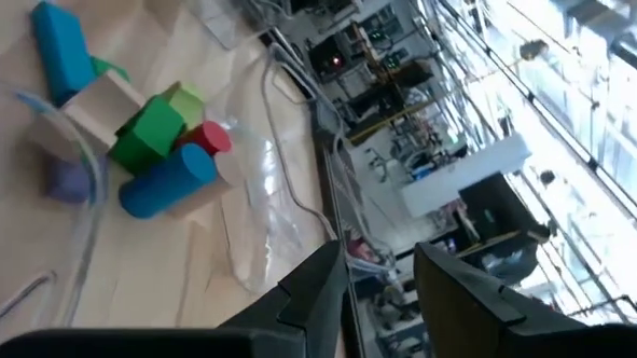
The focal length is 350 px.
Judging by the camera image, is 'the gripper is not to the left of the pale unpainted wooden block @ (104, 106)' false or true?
true
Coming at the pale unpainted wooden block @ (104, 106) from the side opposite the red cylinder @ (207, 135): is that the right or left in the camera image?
left
